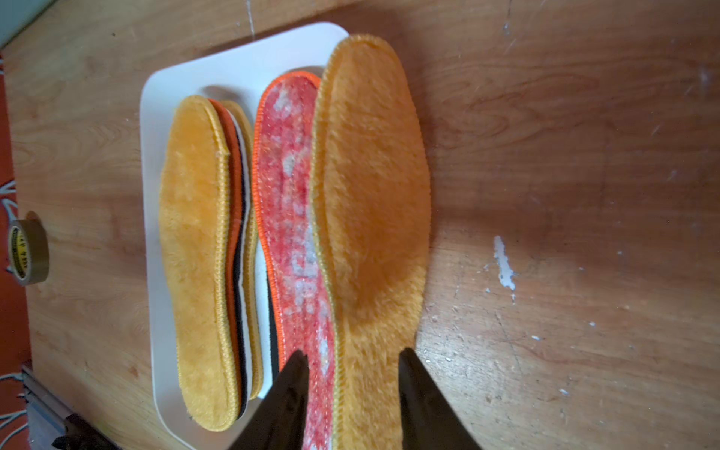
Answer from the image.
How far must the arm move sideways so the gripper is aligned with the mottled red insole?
0.044 metres to the left

